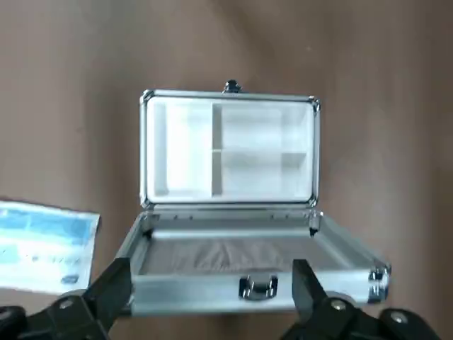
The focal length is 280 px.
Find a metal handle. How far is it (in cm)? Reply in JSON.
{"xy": [253, 290], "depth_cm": 22.9}
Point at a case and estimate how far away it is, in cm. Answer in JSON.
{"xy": [217, 235], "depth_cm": 37.3}
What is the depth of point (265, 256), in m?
0.322
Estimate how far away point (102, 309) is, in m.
0.110
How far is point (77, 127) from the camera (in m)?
0.467
